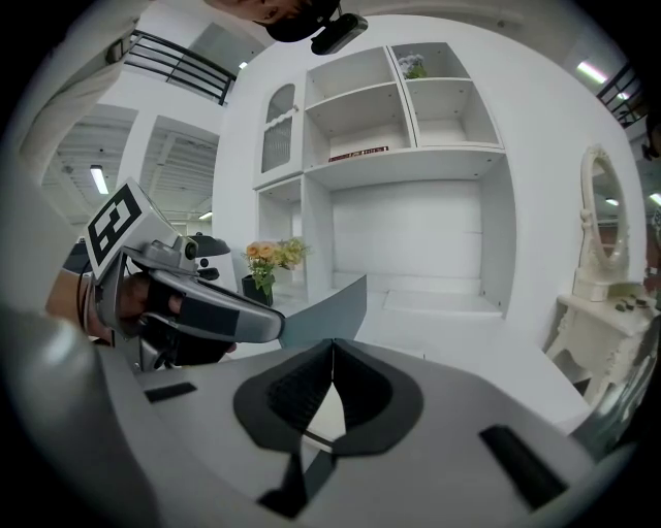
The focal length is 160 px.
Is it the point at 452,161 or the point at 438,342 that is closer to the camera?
the point at 438,342

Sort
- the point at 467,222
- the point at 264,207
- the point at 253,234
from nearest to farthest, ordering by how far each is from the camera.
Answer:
1. the point at 467,222
2. the point at 264,207
3. the point at 253,234

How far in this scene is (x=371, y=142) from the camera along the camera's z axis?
64.3 cm

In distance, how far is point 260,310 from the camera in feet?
0.35

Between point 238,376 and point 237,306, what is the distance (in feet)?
0.19

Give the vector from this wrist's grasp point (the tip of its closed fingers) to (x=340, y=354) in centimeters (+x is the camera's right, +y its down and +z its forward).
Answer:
(1.1, 0.7, -1.2)

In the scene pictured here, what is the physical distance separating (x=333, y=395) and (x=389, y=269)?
1.934 feet

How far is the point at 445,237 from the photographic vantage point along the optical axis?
22.60 inches

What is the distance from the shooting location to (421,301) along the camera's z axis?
1.700ft

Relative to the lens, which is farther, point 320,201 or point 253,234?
point 253,234

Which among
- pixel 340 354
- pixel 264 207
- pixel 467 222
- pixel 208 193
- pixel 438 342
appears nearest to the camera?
pixel 340 354

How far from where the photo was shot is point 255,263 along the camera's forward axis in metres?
0.43

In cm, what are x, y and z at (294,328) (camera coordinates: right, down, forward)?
(-3.4, 5.7, 12.9)

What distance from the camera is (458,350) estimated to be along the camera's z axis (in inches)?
10.06

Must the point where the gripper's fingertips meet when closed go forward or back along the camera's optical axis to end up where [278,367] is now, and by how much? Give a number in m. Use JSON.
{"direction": "back", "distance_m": 0.040}

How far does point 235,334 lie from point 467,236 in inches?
30.87

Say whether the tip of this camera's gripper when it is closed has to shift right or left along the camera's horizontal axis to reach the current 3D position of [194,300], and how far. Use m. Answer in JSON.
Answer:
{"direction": "left", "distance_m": 0.085}

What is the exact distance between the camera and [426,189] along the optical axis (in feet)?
1.91

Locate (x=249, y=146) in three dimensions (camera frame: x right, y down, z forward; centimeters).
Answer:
(-70.5, -97.9, 103.1)

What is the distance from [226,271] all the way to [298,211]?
0.62 m

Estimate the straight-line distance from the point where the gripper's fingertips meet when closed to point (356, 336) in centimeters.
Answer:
28.3

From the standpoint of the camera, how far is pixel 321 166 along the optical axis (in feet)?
1.67

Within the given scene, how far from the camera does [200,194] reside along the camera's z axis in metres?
3.24

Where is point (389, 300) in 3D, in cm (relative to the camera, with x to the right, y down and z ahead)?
(20.6, 13.6, 54.9)

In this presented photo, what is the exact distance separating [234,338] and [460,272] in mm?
767

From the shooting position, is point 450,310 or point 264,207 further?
point 264,207

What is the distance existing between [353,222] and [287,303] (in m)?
0.48
